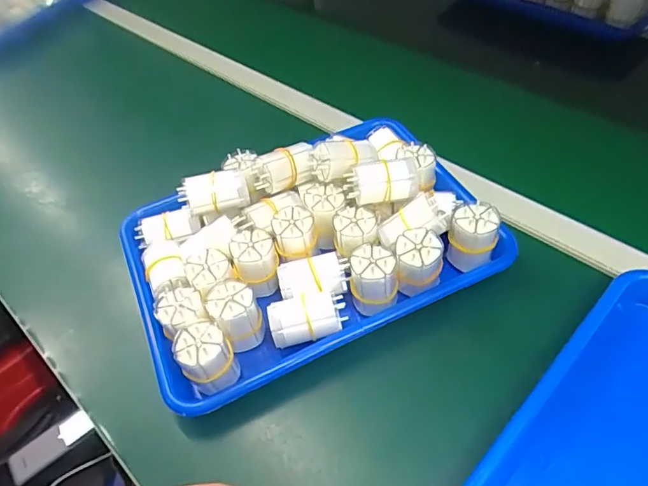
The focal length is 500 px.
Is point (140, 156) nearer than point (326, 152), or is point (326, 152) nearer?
point (326, 152)

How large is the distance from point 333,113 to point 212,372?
0.46 meters

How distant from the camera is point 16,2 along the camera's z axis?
927 millimetres

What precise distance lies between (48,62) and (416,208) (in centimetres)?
82.3

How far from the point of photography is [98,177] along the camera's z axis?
1131mm

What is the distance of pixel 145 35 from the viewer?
0.92 m

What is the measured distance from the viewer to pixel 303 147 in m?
0.50

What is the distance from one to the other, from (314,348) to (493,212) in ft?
0.63

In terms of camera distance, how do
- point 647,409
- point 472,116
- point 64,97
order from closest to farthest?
point 647,409 → point 472,116 → point 64,97

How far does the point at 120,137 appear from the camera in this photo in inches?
41.96

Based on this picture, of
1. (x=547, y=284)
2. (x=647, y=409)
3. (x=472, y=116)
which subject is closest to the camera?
(x=647, y=409)

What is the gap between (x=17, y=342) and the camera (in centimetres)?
77.2

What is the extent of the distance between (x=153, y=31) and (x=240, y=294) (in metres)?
0.72

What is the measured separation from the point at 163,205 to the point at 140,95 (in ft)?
1.84

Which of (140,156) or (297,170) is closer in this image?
(297,170)

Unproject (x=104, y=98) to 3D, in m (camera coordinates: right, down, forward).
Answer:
(-0.439, -0.288, 0.988)

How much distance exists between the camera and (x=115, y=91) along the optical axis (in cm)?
98.0

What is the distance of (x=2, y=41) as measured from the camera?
2.829 feet

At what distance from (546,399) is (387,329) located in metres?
0.13

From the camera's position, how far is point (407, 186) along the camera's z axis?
0.45 metres

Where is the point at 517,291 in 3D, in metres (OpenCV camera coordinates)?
(0.173, 0.043, 0.443)

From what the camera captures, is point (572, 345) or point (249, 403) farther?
point (249, 403)

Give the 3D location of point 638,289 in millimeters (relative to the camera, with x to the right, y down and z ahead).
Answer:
(258, 38, 406)
